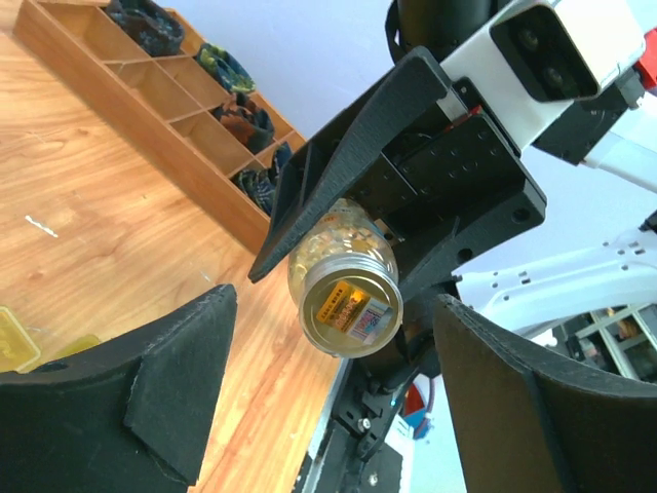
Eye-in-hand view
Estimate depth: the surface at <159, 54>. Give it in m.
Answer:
0.495 metres
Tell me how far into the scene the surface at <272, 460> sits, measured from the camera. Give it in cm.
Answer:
33.5 centimetres
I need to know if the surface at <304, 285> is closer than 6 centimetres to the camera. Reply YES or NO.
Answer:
NO
